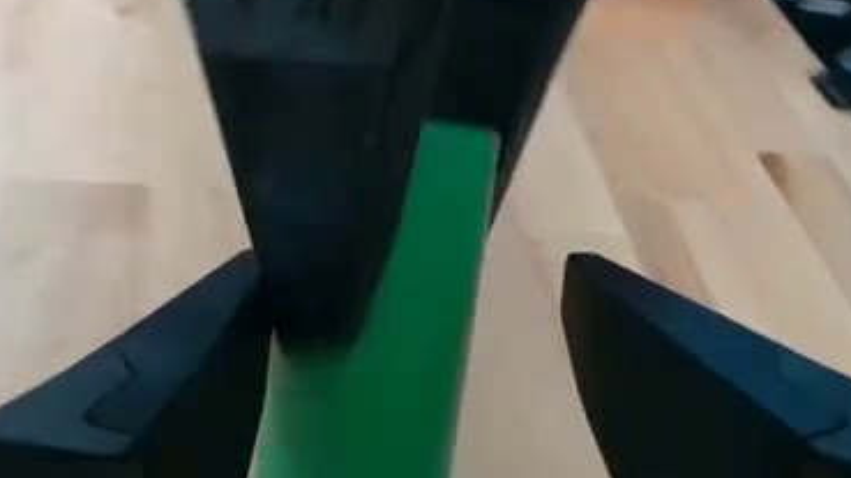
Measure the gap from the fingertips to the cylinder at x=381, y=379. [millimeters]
Approx. 16 mm.
